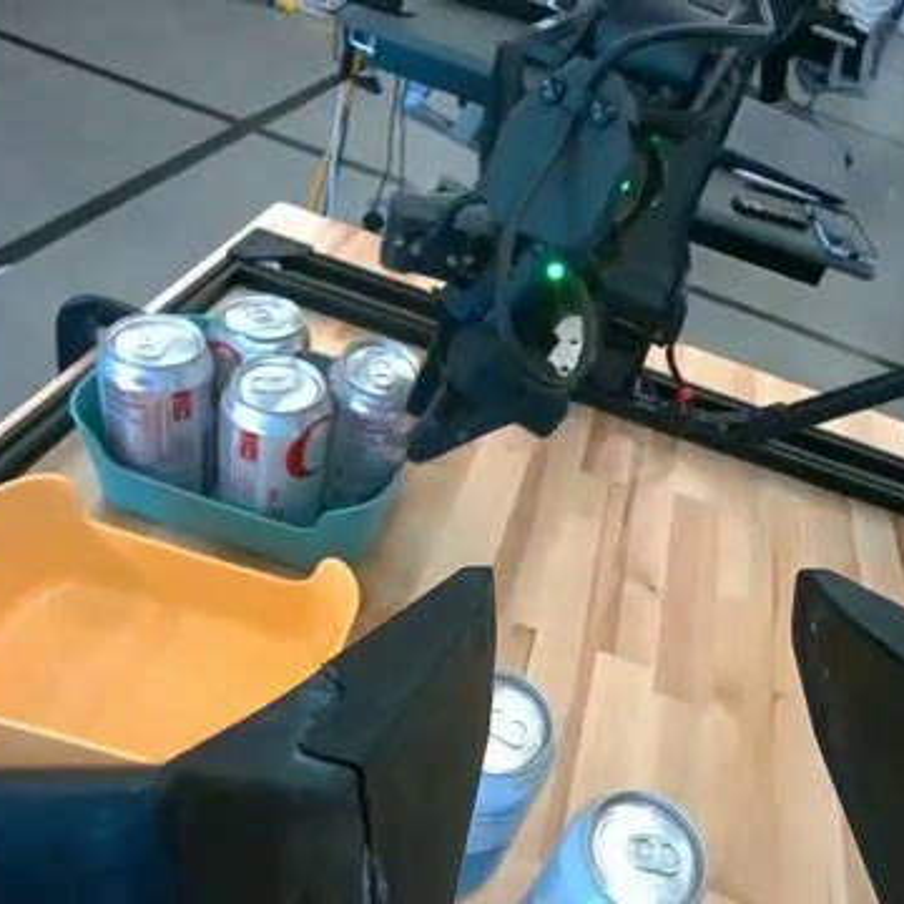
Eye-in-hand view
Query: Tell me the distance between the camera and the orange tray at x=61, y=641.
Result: 45.9 cm
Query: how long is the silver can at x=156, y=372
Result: 10.0 cm
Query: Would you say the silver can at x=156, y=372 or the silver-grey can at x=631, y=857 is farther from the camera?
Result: the silver can
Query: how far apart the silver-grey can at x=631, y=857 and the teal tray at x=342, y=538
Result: 27.4 cm
